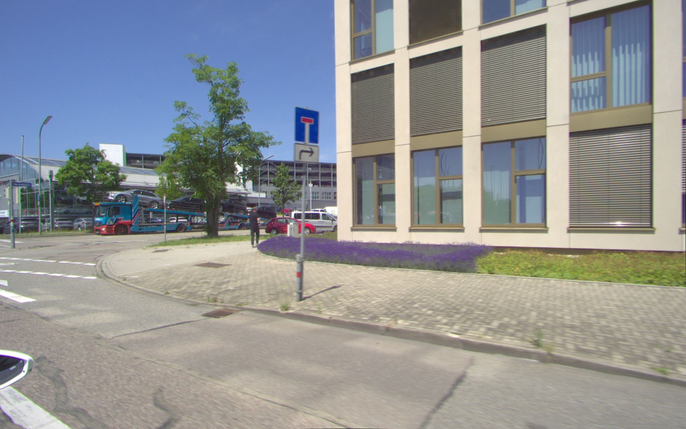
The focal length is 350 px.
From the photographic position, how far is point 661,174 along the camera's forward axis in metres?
10.2

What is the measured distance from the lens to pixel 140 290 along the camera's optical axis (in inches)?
330

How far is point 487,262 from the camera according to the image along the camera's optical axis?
9.85 metres

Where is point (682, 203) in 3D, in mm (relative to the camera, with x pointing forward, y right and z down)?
(9925, 9585, -482)

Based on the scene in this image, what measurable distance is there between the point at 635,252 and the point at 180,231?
35.9 meters

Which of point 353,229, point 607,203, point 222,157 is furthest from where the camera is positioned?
point 222,157

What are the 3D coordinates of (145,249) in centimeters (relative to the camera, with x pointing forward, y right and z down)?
(1773, -1000, 138)

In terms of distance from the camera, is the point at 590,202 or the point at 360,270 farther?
the point at 590,202

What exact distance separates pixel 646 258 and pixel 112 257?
61.1 ft

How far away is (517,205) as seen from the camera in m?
12.3

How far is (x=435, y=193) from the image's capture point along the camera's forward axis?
14.1 metres

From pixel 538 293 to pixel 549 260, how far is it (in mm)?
3032

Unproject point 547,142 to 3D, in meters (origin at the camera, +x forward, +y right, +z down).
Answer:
(11.78, 6.86, -2.53)

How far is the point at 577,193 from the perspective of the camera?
1134cm

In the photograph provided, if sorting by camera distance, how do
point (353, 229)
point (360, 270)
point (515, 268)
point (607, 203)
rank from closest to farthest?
point (515, 268)
point (360, 270)
point (607, 203)
point (353, 229)

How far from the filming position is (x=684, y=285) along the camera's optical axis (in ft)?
22.8

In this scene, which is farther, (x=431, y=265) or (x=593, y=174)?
(x=593, y=174)

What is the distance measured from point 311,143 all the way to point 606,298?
19.9ft

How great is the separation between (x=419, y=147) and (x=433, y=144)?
54 centimetres

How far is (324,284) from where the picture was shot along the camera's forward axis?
8.41 meters

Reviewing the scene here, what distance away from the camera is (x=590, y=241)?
11.0 meters

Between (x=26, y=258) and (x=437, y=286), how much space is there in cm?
1618

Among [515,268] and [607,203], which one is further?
[607,203]
